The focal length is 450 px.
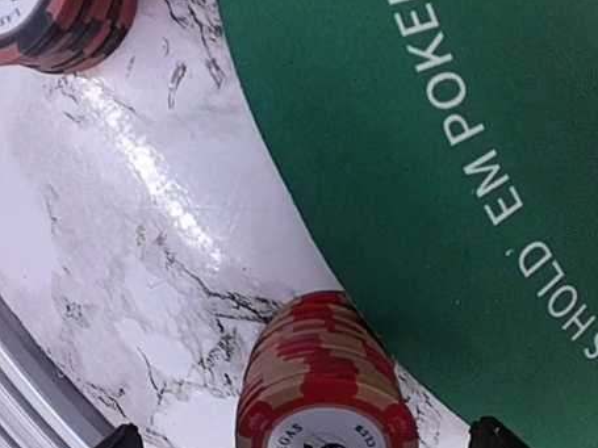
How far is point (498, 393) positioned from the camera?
127 mm

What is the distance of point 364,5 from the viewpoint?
0.346ft

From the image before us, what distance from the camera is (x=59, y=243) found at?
130mm

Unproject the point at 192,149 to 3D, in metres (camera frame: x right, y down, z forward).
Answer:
(-0.029, -0.020, 0.120)

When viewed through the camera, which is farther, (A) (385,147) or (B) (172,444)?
(B) (172,444)

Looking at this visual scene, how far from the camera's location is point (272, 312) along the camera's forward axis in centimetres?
12.9

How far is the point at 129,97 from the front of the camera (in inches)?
4.64

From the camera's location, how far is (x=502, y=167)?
112 mm

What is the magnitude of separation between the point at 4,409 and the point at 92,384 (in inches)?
2.22

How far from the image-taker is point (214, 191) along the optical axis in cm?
12.2

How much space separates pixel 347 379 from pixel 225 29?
8.9cm

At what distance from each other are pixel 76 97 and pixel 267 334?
8.7 centimetres

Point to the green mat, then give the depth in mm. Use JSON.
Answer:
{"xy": [446, 108], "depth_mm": 110}

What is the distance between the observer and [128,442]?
0.084m

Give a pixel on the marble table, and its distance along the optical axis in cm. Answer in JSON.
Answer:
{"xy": [157, 239], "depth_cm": 12.7}

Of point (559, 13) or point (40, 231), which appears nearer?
point (559, 13)

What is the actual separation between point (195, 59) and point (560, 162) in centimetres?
10.4

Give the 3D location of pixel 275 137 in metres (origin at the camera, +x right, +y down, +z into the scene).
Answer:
(-0.006, -0.022, 0.115)

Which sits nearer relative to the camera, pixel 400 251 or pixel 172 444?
pixel 400 251
